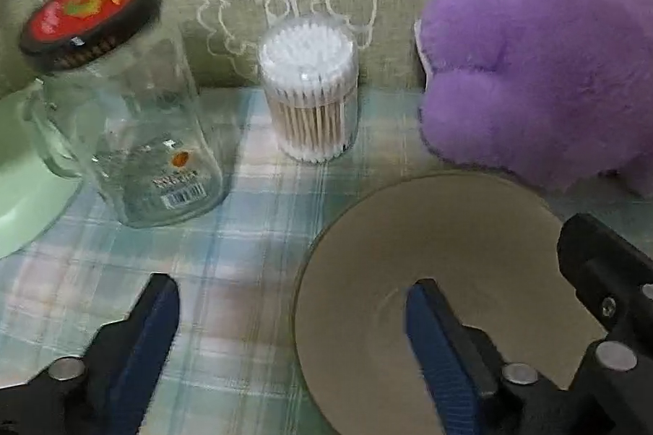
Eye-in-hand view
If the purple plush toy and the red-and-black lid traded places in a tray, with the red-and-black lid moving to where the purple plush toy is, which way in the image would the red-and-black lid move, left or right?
right

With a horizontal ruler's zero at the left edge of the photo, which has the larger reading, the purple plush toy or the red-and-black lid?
the purple plush toy

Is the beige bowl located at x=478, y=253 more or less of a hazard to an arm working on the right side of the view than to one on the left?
more

